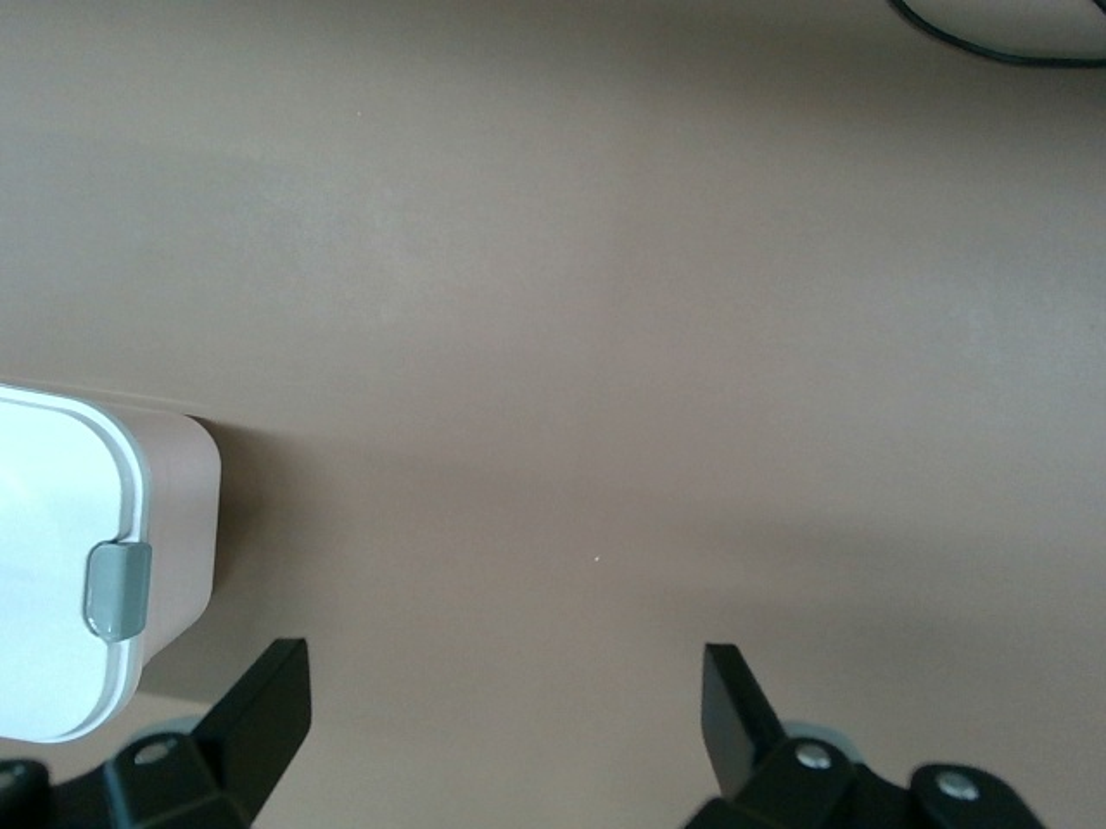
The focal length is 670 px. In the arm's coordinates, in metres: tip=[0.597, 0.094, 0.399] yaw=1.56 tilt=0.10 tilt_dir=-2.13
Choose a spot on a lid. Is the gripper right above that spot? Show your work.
Lid: pixel (75, 556)
Where the gripper would land: (579, 457)
Gap right in the image ≈ -0.330 m
Gap up in the image ≈ -0.046 m
Image right, in the arm's axes = (cos(yaw), sin(yaw)) = (cos(1.56), sin(1.56)) = (0.011, 1.000)
Image up, in the arm's axes = (-sin(yaw), cos(yaw)) = (-1.000, 0.011)
Move = gap right × image right + gap up × image up = -0.330 × (0.011, 1.000) + (-0.046) × (-1.000, 0.011) = (0.042, -0.331) m
Goal = tip + move = (0.597, 0.094) + (0.042, -0.331) = (0.639, -0.237) m
Distance to move = √(0.042² + (-0.331)²) = 0.334 m
Lined up (within 0.02 m)? 0.334 ≥ 0.02, so no
